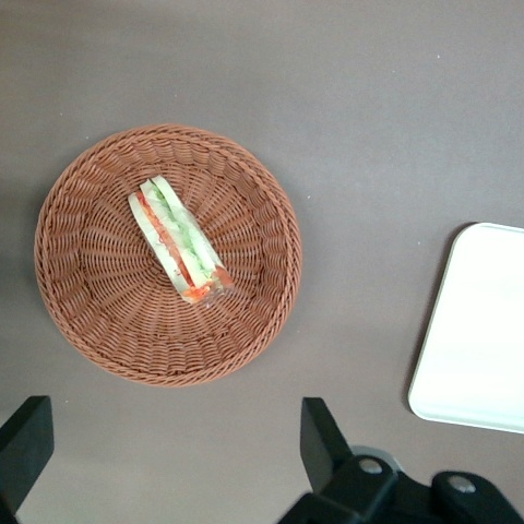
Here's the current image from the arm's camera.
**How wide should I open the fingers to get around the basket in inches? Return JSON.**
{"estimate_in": 11.6}

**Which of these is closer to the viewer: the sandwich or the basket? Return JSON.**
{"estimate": "sandwich"}

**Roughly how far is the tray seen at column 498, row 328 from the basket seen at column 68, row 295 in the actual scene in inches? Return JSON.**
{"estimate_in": 21.2}

